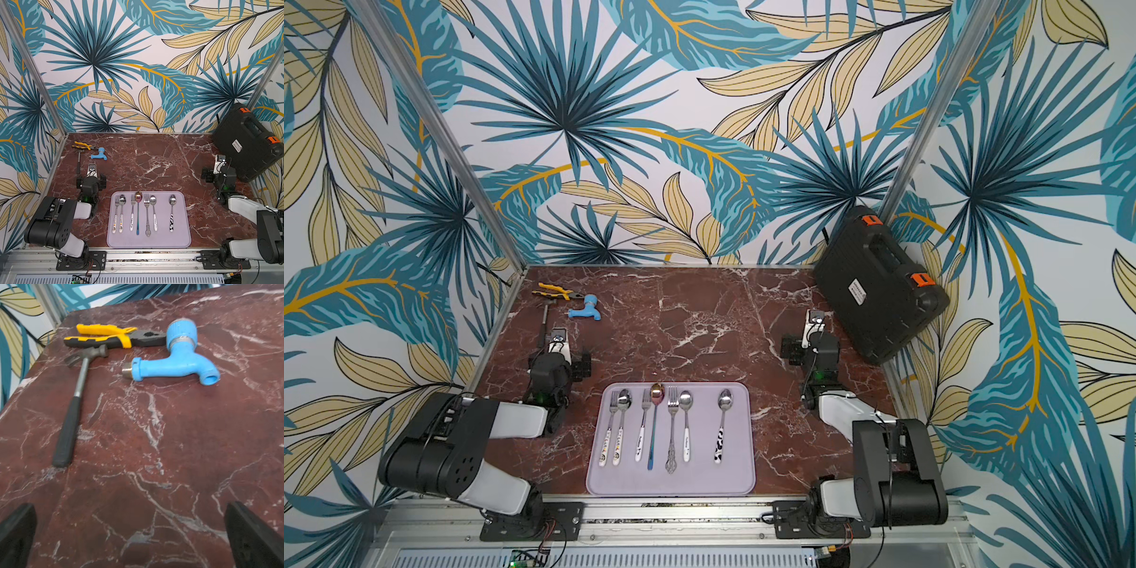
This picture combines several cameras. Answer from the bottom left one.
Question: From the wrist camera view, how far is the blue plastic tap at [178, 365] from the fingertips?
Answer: 6.5 inches

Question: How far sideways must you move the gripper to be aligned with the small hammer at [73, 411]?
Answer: 2.6 inches left

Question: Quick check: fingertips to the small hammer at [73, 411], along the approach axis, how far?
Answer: 5.5 inches

